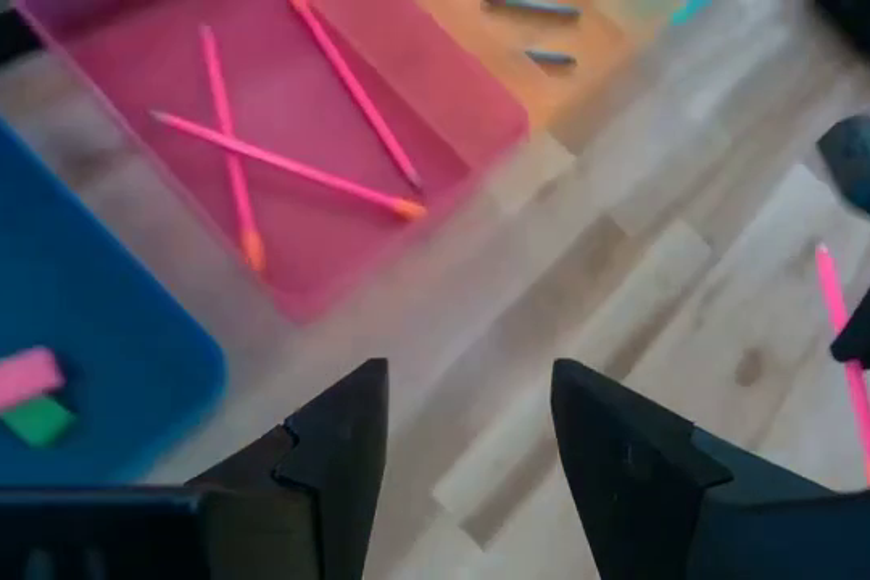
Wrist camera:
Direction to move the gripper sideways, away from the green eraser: right.
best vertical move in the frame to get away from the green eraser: up
